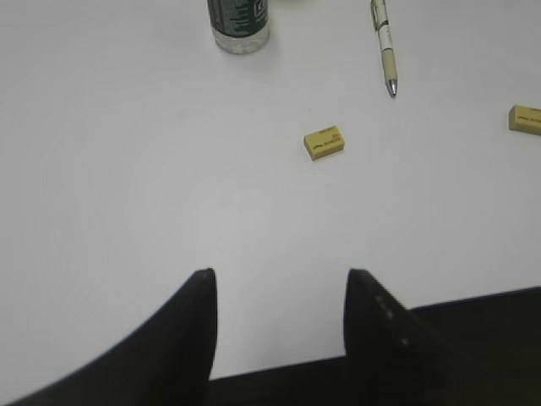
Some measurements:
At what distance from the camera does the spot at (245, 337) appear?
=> 30.9 cm
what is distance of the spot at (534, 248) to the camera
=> 34.0 cm
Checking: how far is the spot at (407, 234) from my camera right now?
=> 34.5 cm
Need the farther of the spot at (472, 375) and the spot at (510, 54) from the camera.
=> The spot at (510, 54)
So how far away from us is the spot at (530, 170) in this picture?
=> 37.2 cm
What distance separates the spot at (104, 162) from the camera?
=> 37.4 cm
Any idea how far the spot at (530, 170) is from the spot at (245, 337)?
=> 28.6 cm
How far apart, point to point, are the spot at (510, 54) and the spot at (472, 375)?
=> 45.2 cm
